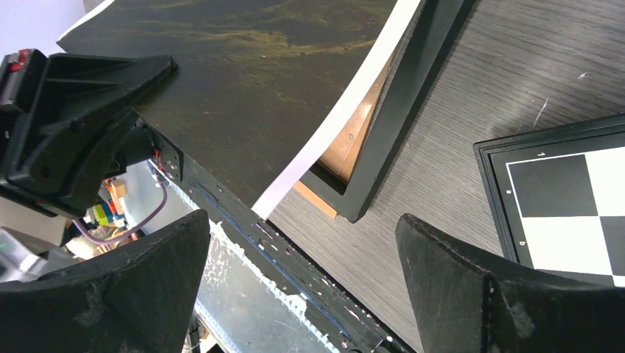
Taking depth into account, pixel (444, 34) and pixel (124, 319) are 20.2 centimeters apart.
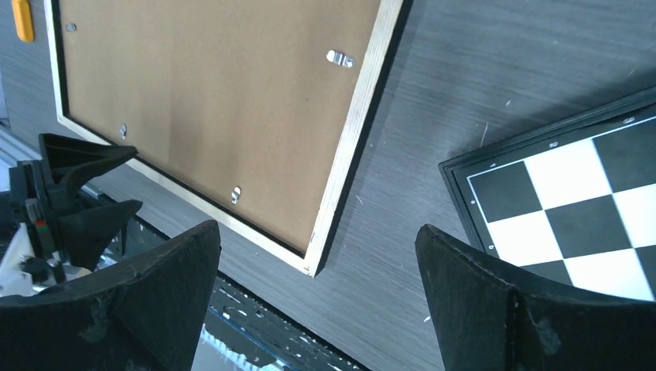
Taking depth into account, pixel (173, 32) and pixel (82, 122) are 23.5 centimeters apart.
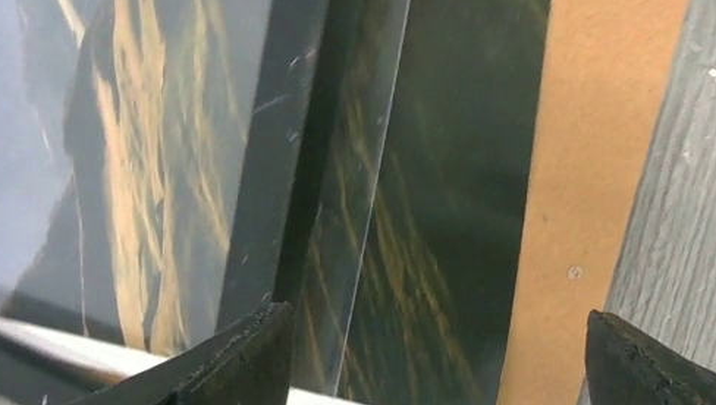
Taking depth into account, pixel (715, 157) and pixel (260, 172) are 16.0 centimeters apart.
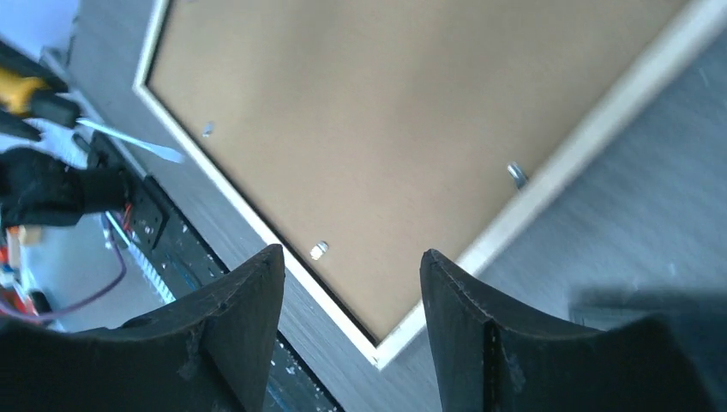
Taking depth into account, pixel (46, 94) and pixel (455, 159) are 23.0 centimeters apart.
